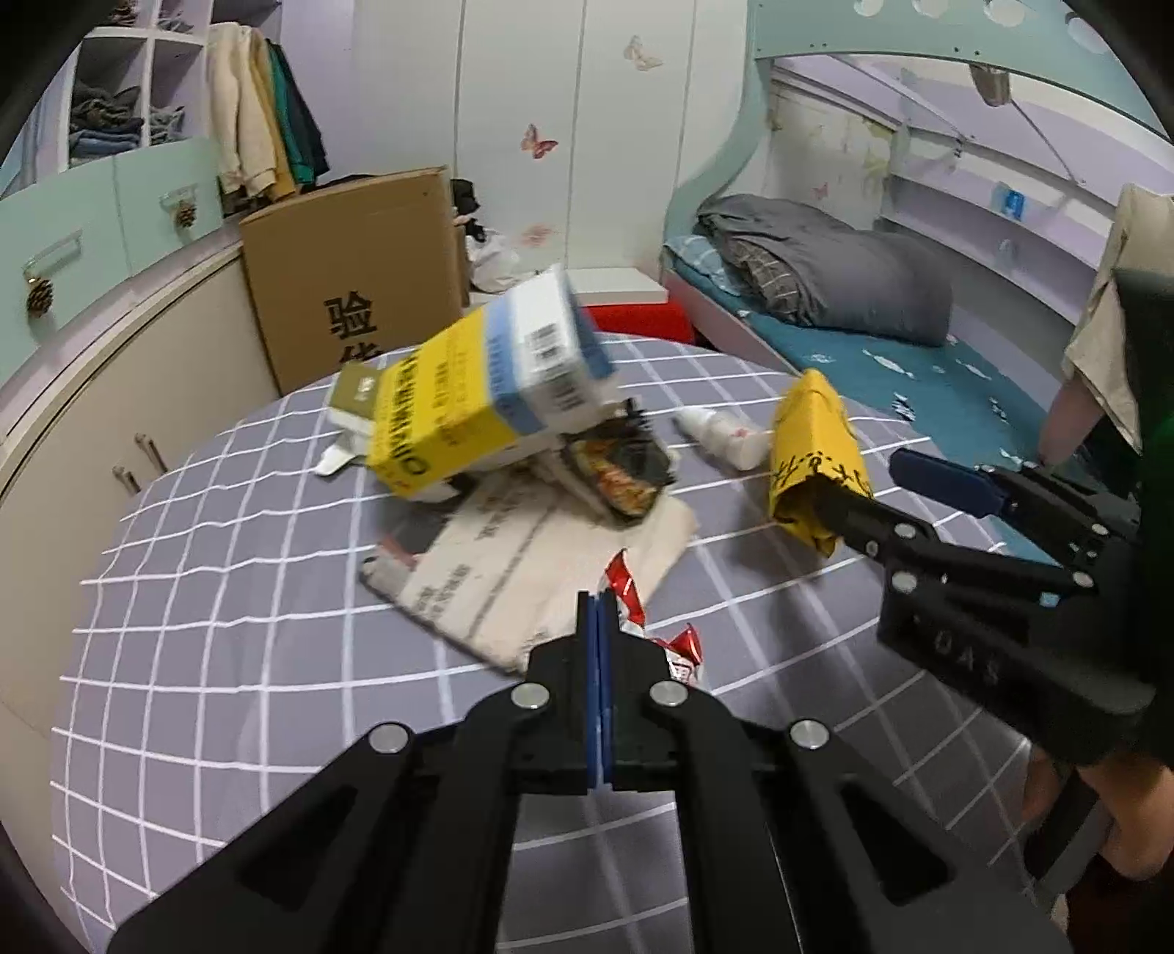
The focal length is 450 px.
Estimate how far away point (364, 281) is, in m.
0.765
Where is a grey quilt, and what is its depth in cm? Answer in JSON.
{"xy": [830, 278], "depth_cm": 107.7}
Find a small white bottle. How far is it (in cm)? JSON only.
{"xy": [723, 436], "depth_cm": 23.1}
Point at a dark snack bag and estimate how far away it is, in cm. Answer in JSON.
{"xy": [624, 476], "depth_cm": 18.1}
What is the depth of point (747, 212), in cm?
129.5
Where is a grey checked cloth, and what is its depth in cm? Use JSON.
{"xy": [221, 588], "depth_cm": 16.2}
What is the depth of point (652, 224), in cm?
149.4
